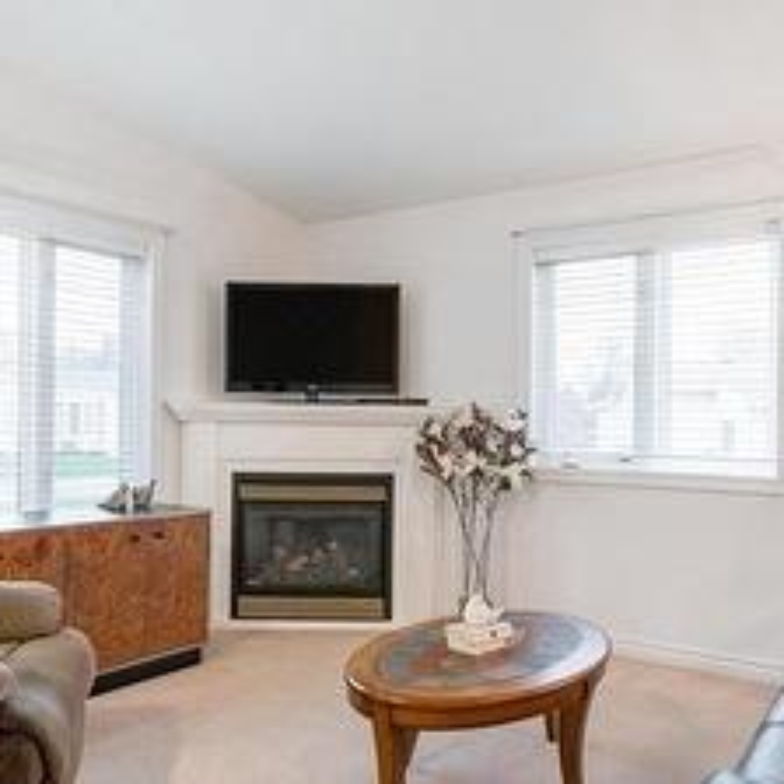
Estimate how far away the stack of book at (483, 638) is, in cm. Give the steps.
Endpoints: (445, 639), (515, 637)
Physical span ≈ 21.2 cm
Span in the image = √((515 − 445)² + (639 − 637)²) = 70 px
Focal length ≈ 840 px
Distance = focal length × physical span / span in the image = 840 × 21.2 / 70 = 254.4 cm
